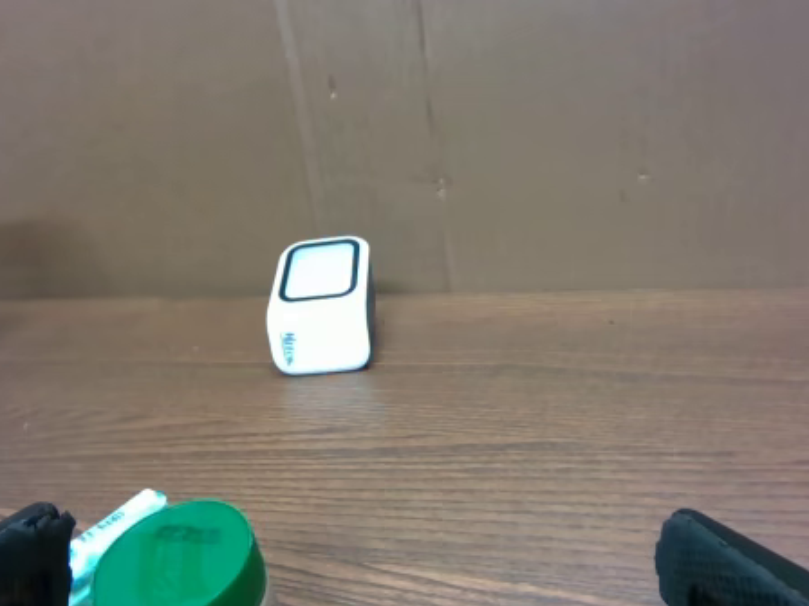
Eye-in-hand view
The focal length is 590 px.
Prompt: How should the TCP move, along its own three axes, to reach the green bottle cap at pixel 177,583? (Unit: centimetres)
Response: 7.9 centimetres left, 11.5 centimetres down, 9.1 centimetres forward

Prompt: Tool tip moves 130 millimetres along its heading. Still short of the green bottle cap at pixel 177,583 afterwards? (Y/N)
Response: N

